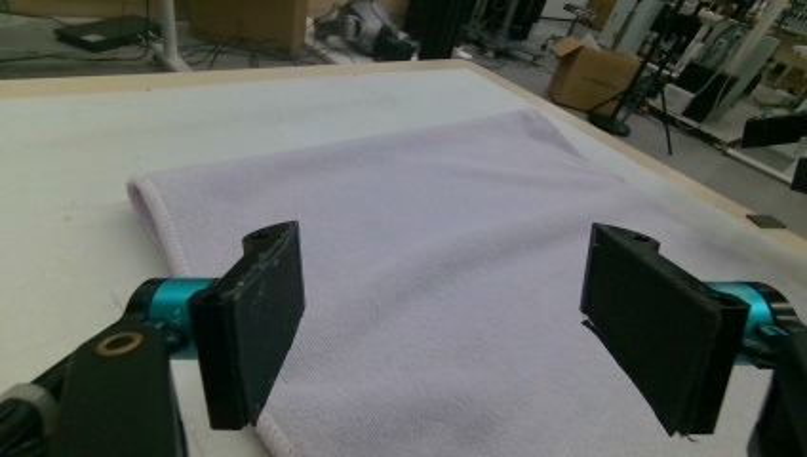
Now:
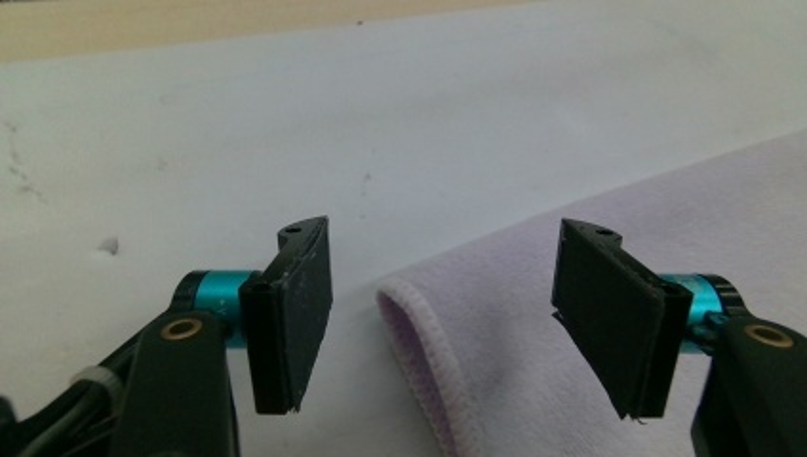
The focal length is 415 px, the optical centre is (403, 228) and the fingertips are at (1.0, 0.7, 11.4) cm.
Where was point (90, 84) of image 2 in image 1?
out of view
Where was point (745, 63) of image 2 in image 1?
[417, 106]
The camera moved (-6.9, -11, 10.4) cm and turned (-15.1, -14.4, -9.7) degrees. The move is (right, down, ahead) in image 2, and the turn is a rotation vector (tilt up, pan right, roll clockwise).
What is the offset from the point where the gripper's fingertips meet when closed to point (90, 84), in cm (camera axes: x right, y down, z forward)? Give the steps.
Match in image 1: out of view, so can't triangulate
Depth by eye ≈ 15.6 cm
Right of the camera ≈ -11.9 cm
Down from the camera ≈ -5.5 cm
Offset = (right, down, depth) - fingertips = (-11.9, -5.5, 15.6) - (1.0, 0.7, 11.4) = (-12.9, -6.2, 4.2) cm
Would closing now pinch that exact spot? no
